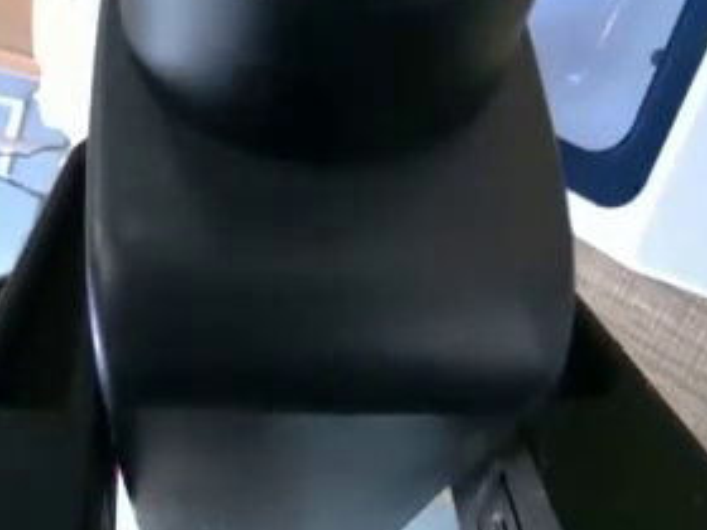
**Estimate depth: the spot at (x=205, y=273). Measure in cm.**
~6.4 cm

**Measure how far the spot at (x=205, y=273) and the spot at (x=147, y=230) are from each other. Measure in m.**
~0.006 m

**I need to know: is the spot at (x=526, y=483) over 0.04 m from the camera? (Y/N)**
Y

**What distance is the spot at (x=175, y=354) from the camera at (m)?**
~0.066 m

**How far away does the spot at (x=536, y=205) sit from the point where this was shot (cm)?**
~7.4 cm

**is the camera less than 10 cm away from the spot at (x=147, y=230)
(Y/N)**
Y

